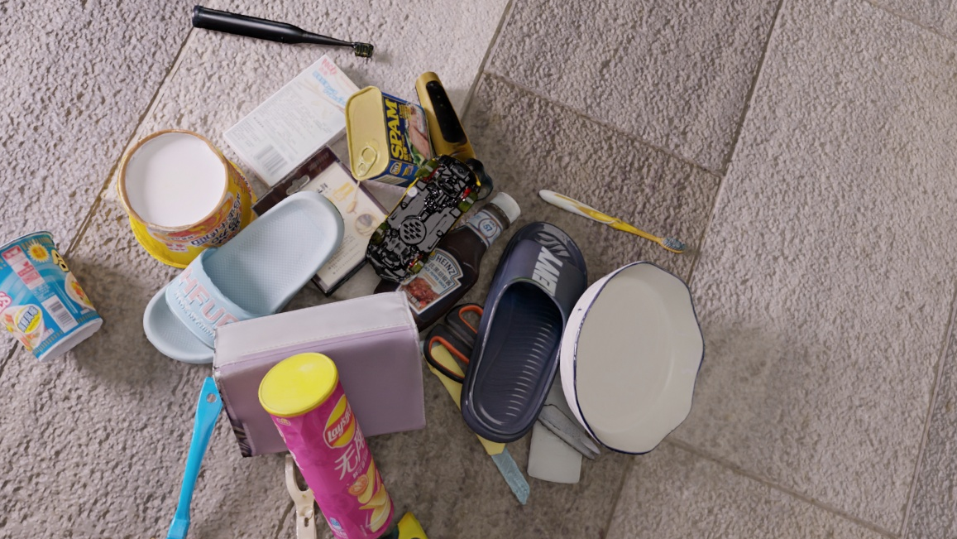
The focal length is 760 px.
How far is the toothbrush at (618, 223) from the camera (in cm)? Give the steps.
Edge pixels: (539, 192), (684, 249)
True size across the view: about 18.8 cm
Size in pixels = sqrt((684 - 539)^2 + (249 - 192)^2) = 156 px
Distance = focal length * true size / size in pixels = 760 * 18.8 / 156 = 91.6 cm
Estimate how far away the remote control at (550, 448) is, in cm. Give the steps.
Edge pixels: (558, 375), (544, 481)
True size across the view: about 12.0 cm
Size in pixels = sqrt((558 - 544)^2 + (481 - 375)^2) = 107 px
Distance = focal length * true size / size in pixels = 760 * 12.0 / 107 = 85.2 cm
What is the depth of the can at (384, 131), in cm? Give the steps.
Edge pixels: (378, 89), (378, 182)
True size across the view: about 10.5 cm
Size in pixels = 182 - 89 = 93 px
Distance = focal length * true size / size in pixels = 760 * 10.5 / 93 = 85.8 cm
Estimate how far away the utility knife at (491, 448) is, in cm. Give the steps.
Edge pixels: (430, 346), (529, 493)
True size across the view: about 19.7 cm
Size in pixels = sqrt((529 - 430)^2 + (493 - 346)^2) = 177 px
Distance = focal length * true size / size in pixels = 760 * 19.7 / 177 = 84.6 cm
